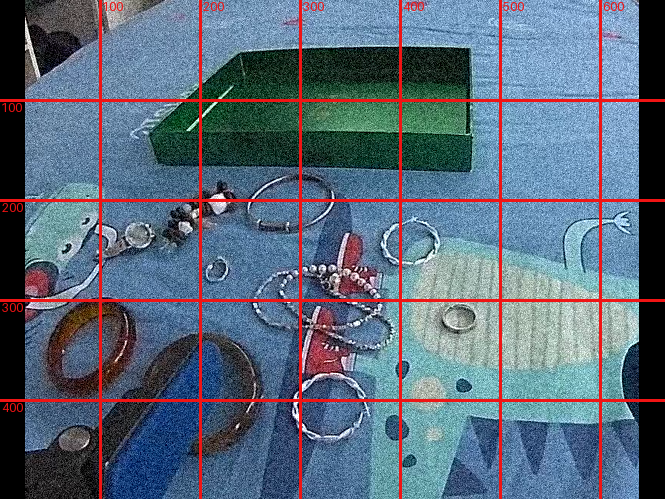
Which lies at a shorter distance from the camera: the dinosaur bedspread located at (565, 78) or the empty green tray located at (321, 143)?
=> I'd say the empty green tray.
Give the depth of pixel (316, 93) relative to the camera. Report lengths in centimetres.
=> Approximately 51.1 centimetres.
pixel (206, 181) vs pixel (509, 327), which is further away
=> pixel (206, 181)
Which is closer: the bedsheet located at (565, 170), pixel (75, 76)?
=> the bedsheet located at (565, 170)
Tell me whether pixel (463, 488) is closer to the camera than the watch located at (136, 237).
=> Yep
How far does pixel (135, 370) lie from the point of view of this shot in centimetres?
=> I'd estimate 27.6 centimetres.
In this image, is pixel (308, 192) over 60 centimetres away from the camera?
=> Nope
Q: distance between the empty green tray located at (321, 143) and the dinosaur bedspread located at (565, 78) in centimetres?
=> roughly 33.4 centimetres
